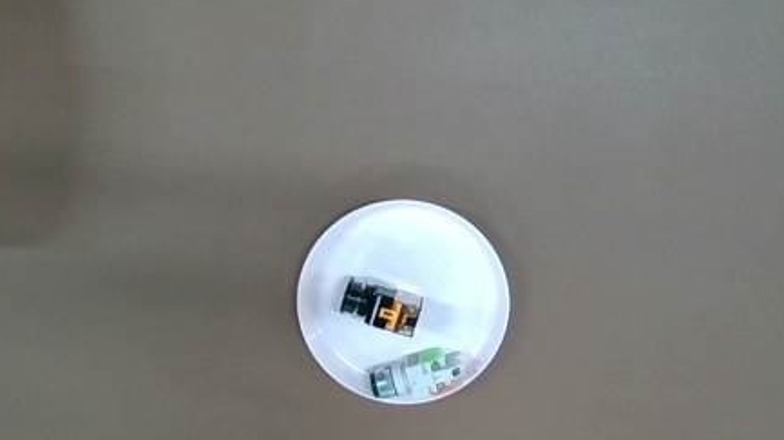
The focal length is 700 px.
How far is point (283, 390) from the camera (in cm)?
64.7
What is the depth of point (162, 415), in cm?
65.4
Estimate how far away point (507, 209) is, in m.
0.608
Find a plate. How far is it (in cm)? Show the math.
Pixel: (406, 245)
Edges: (297, 301), (507, 301)
Span in the image = 507 - 297 = 210 px
Actual span ≈ 18.4 cm
Distance from the camera = focal length × actual span / span in the image = 700 × 18.4 / 210 = 61.3 cm
